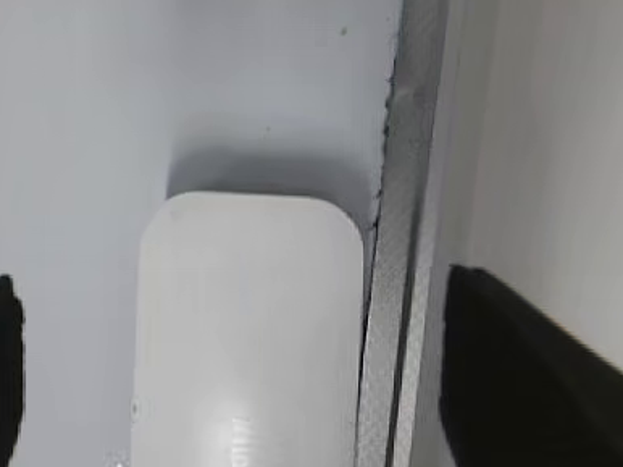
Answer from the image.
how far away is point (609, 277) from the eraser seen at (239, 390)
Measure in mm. 116
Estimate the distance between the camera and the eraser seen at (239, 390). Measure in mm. 250
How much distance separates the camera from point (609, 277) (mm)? 250
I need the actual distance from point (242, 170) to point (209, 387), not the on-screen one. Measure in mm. 68
